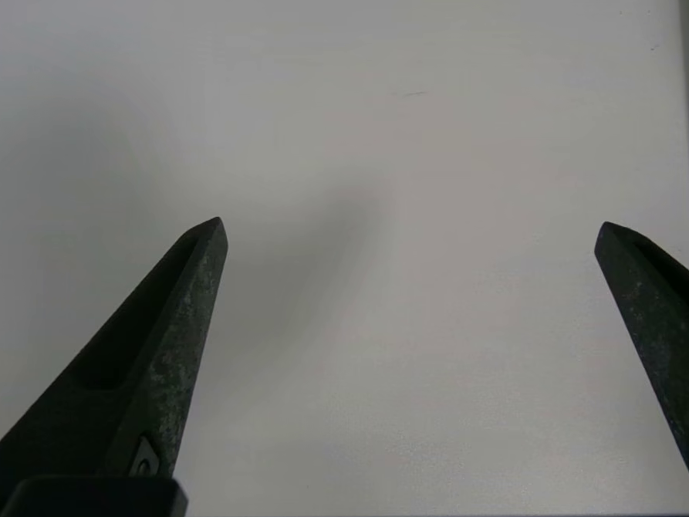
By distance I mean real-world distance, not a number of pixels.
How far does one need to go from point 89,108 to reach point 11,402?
14.5 cm

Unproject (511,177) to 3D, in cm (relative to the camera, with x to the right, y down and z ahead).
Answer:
(8.2, -4.0, 24.0)

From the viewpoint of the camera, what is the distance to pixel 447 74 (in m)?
0.247

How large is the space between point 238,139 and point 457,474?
19.1cm

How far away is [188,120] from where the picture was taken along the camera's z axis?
0.821 feet

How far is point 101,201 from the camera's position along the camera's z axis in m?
0.247

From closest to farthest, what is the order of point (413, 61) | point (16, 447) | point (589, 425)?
point (16, 447)
point (589, 425)
point (413, 61)

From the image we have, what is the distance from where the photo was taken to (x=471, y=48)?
24.8 cm

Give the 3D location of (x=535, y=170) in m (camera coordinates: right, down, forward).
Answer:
(0.095, -0.044, 0.240)

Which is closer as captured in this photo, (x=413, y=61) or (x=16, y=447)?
(x=16, y=447)

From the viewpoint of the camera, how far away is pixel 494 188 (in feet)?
0.786

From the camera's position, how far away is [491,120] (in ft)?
0.799

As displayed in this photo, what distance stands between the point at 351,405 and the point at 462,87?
0.540 ft

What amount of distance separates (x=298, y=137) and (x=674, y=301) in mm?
191

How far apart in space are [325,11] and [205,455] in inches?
8.84

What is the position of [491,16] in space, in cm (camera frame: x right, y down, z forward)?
(7.6, -12.4, 24.9)

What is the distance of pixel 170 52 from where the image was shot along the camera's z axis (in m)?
0.255

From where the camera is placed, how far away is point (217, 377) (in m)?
0.236

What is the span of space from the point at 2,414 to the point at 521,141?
0.279m

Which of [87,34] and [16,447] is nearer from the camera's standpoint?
[16,447]

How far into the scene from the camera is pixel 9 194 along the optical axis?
0.820ft

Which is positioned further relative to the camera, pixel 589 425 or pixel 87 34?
pixel 87 34

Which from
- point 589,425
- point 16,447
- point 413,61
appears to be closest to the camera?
point 16,447
